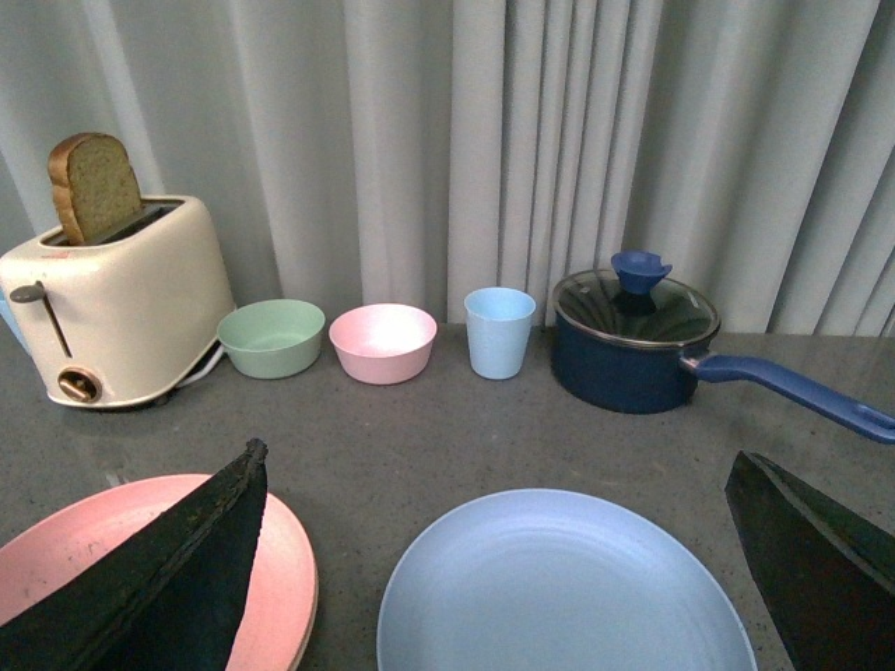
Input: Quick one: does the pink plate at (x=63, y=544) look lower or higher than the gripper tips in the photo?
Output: lower
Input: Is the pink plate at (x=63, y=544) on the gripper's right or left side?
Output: left
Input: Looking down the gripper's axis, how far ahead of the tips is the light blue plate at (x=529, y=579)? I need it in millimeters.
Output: 176
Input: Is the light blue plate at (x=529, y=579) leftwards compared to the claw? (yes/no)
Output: no
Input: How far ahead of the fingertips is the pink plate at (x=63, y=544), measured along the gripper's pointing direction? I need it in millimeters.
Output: 185
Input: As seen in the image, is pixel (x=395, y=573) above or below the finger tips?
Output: below
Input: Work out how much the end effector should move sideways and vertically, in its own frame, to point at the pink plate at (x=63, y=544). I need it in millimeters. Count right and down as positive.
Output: (-276, 244)
